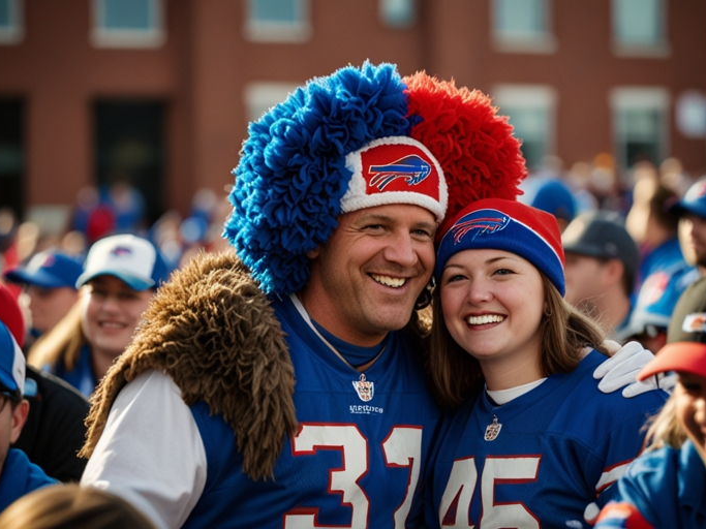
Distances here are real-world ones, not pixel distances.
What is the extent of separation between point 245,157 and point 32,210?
19316 mm

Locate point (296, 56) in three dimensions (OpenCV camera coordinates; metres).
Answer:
(-1.37, -5.01, 21.92)

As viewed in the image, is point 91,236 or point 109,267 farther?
point 91,236

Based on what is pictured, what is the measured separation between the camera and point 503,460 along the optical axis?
9.99 feet

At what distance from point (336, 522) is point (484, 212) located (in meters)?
1.21

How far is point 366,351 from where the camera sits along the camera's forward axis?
11.1 feet

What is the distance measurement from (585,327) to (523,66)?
21.0 m

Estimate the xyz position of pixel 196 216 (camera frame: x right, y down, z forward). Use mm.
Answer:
(-2759, -849, 16089)

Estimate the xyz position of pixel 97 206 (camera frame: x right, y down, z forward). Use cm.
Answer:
(-489, -112, 1741)

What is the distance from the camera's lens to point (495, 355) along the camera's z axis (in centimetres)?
317

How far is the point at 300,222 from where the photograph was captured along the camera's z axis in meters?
3.22

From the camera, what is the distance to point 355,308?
3.31m

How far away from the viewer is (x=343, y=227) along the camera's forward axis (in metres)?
3.31

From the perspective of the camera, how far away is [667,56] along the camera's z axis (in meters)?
24.3

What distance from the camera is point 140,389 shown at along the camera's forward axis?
292 cm

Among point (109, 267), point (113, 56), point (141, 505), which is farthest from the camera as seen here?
point (113, 56)

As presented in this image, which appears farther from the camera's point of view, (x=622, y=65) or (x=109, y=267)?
(x=622, y=65)

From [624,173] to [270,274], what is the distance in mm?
21672

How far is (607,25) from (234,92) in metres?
10.1

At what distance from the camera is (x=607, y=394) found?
9.87 ft

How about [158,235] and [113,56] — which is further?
[113,56]

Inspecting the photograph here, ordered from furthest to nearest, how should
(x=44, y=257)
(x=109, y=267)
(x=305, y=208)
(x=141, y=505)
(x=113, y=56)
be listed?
(x=113, y=56) → (x=44, y=257) → (x=109, y=267) → (x=305, y=208) → (x=141, y=505)

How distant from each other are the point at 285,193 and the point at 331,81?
1.51 ft
